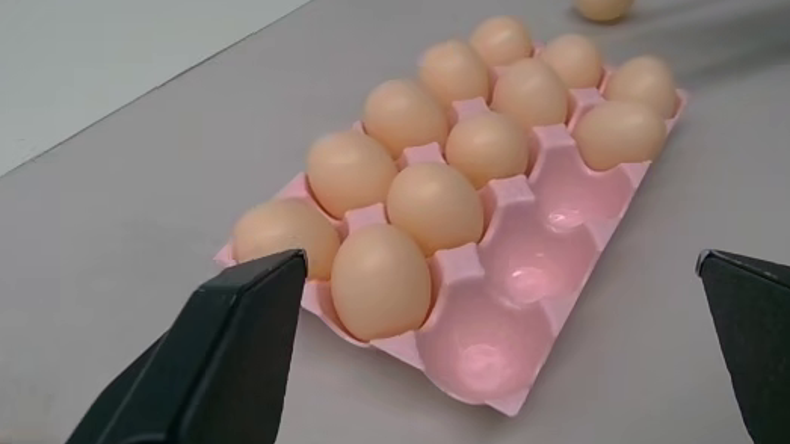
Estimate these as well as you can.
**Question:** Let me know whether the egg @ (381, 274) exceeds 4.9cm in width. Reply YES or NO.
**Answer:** NO

